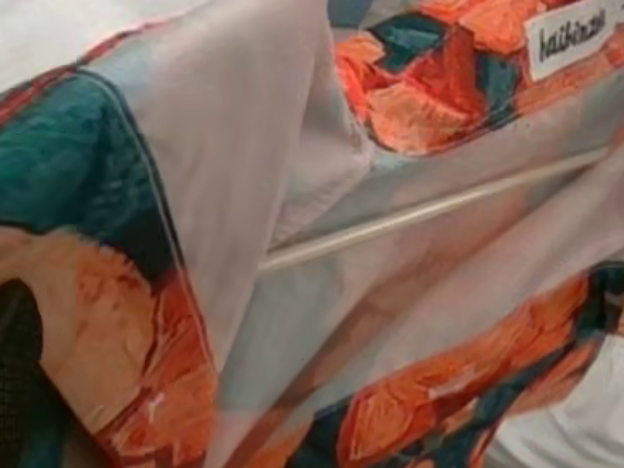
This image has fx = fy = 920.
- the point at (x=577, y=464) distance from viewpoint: 1.20 m
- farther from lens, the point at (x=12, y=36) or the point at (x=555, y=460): the point at (x=555, y=460)
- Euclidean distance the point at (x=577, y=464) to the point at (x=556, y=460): 0.04 m
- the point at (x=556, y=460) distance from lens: 1.24 m
